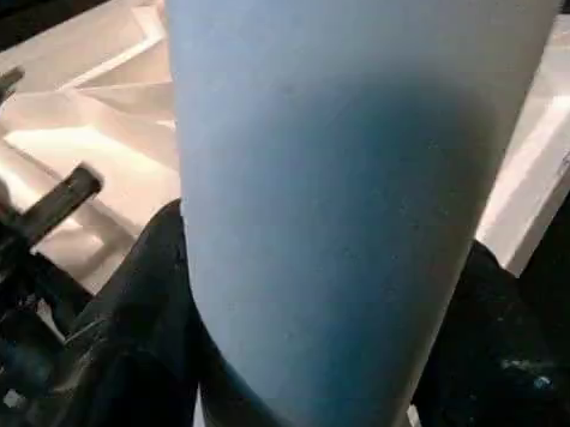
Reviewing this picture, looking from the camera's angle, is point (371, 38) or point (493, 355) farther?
point (493, 355)

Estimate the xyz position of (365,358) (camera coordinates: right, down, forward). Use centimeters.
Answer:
(1.0, 1.9, 6.4)

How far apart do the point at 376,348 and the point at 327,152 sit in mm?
29

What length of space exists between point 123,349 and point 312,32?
0.044 m

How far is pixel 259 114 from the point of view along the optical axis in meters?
0.047

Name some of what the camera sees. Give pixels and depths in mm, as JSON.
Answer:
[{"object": "leg", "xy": [361, 138], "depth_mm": 47}]

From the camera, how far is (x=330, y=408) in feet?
0.228

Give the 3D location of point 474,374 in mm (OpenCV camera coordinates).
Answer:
(26, 22, 67)

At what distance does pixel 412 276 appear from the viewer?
0.058m

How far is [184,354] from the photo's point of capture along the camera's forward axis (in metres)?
0.068

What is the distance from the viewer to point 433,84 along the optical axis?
0.045m

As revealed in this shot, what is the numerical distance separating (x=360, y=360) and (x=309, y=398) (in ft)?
0.033

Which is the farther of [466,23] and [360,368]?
[360,368]

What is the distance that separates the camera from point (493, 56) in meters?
0.045

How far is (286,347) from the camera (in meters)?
0.063

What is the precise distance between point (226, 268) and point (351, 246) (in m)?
0.017

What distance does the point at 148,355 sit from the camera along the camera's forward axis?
61mm
